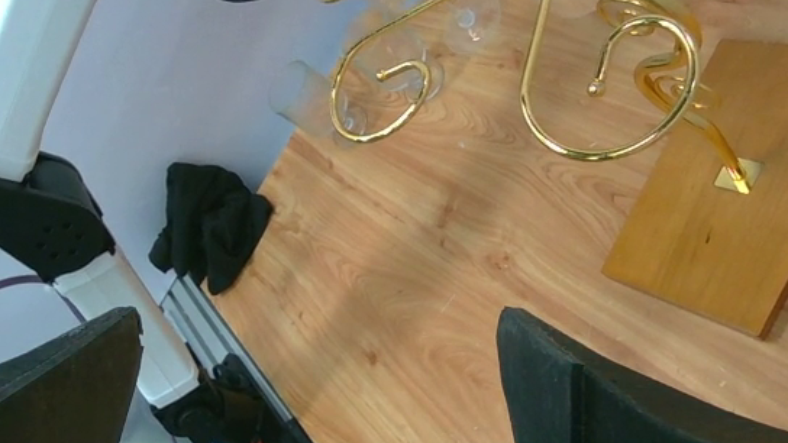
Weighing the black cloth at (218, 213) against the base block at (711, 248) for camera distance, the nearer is the base block.
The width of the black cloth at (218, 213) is 134 mm.
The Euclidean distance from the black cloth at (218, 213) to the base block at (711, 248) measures 605 mm.
